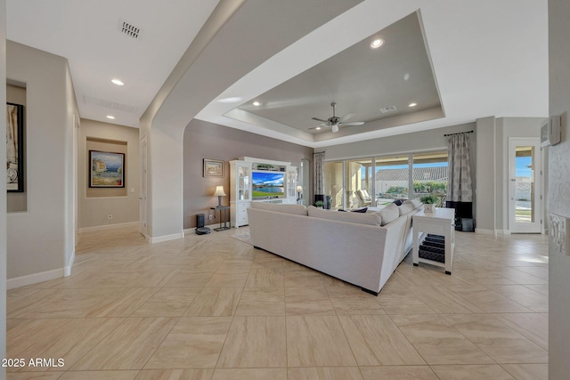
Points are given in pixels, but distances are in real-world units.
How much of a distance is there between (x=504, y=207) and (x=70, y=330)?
293 inches

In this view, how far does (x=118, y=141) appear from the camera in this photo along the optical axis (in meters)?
5.25

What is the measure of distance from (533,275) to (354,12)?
3740mm

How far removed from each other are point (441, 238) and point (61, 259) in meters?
5.58

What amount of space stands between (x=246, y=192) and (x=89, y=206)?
12.5 ft

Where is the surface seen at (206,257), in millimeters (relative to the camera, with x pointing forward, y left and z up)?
(3182, 1261, -1083)

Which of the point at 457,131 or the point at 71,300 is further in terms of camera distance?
the point at 457,131

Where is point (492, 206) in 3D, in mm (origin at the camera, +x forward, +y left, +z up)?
(4609, -4800, -372)

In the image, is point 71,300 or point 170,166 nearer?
point 71,300

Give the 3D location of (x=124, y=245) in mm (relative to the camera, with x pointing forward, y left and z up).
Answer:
(3801, 3072, -1055)

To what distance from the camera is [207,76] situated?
8.13ft

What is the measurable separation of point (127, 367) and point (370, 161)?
717cm

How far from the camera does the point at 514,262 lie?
2.89 m

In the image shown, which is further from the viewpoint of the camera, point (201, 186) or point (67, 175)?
point (201, 186)

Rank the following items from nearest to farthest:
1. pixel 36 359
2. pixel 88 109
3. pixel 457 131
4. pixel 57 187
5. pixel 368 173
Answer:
1. pixel 36 359
2. pixel 57 187
3. pixel 88 109
4. pixel 457 131
5. pixel 368 173

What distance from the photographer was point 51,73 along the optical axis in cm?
244

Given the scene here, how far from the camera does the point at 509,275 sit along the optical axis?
8.25 ft

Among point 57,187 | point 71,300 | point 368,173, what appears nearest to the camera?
point 71,300

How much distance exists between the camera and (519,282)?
233cm

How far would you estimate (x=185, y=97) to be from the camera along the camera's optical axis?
120 inches

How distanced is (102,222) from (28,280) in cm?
328

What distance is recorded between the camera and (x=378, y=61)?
3000 millimetres

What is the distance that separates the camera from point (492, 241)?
3986mm
